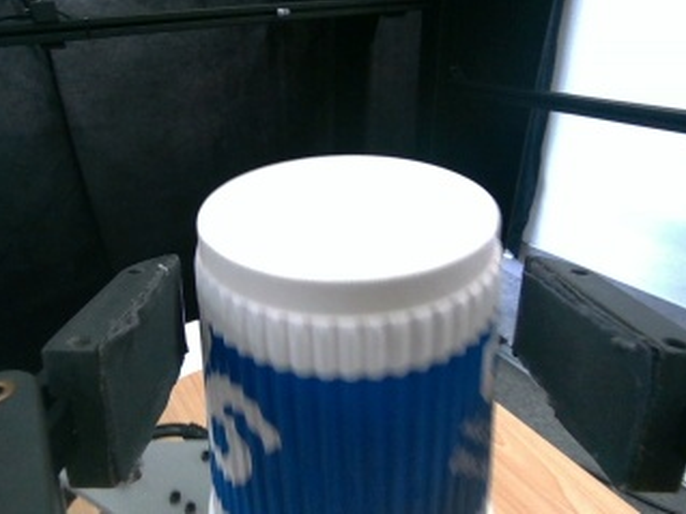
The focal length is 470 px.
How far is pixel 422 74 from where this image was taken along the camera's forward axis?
1.419 meters

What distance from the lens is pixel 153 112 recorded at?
109.0cm

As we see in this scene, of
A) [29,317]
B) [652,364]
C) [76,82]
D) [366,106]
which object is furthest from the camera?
[366,106]

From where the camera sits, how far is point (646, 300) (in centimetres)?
165.4

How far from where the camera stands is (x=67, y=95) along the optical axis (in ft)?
3.241

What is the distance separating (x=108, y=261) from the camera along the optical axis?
46.71 inches

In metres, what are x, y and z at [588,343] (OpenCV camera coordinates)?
(0.041, 0.014, 0.081)

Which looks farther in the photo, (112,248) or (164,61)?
(112,248)

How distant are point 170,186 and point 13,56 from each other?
0.427 metres

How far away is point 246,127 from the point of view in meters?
1.226

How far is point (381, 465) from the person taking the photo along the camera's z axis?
0.074 meters

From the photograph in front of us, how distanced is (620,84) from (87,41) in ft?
4.864

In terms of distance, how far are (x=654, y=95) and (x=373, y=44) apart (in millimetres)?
841

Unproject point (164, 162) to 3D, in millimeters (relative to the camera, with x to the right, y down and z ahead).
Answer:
(-453, -240, 1153)

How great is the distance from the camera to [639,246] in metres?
1.619

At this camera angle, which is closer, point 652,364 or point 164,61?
point 652,364

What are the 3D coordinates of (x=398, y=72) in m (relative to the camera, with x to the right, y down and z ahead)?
(0.163, -0.549, 1.397)

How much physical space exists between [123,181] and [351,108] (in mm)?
672

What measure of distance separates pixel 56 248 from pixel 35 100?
1.141 ft

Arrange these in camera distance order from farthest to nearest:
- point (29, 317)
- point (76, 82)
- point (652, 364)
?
point (29, 317) > point (76, 82) > point (652, 364)

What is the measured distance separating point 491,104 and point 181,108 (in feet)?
2.717

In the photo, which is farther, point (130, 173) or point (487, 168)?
point (487, 168)

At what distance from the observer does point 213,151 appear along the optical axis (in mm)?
1206
